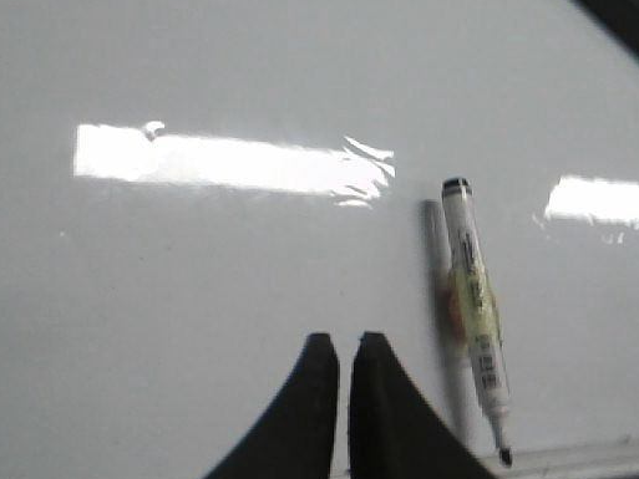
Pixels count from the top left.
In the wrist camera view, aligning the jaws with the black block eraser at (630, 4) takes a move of 21.2 cm right and 4.9 cm up.
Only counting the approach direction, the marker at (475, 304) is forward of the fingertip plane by 16.2 cm.
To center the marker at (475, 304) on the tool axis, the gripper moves 6.4 cm right and 7.8 cm down.
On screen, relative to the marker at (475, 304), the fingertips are lower.
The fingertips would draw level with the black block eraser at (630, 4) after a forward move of 37.5 cm.
